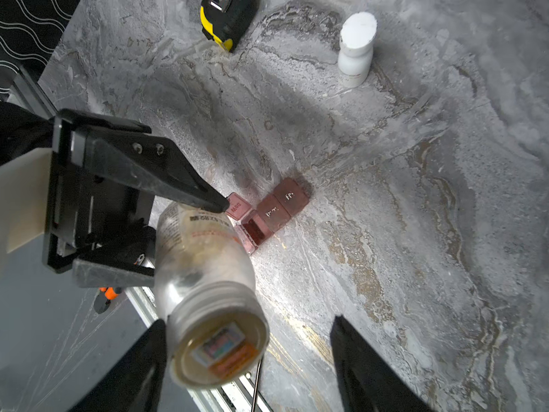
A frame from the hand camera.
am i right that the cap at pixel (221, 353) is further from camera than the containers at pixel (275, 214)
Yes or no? no
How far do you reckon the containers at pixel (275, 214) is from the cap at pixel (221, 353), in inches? 7.9in
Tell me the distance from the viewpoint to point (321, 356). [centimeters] 29.0cm
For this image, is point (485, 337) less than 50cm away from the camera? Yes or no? yes
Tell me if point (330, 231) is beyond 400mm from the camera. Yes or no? no
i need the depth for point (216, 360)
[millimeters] 88mm
